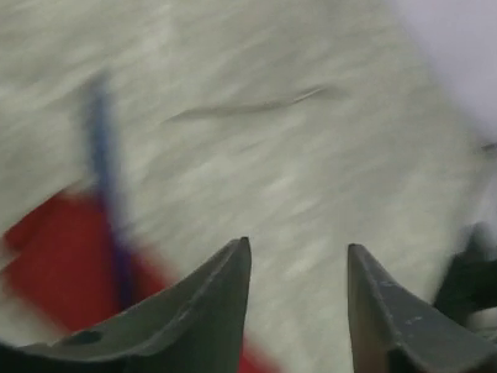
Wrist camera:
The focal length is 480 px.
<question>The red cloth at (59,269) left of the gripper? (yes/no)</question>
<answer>Yes.</answer>
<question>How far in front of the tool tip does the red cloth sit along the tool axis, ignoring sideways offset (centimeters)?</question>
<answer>8.4 cm.</answer>
